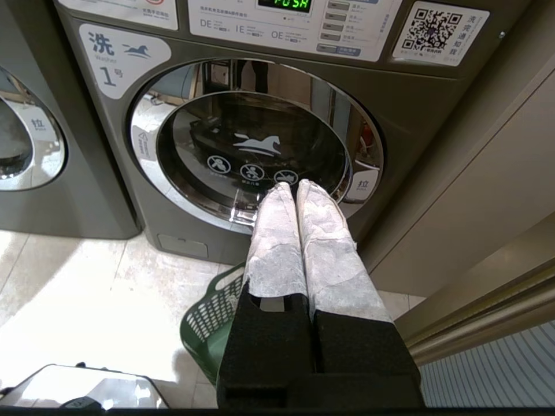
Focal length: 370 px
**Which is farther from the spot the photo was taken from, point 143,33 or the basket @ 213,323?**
The basket @ 213,323

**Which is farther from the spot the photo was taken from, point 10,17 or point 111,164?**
Point 111,164

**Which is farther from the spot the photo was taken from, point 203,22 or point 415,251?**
Point 415,251

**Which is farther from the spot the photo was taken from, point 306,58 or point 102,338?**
Point 102,338

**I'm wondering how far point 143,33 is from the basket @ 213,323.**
About 74.2 centimetres

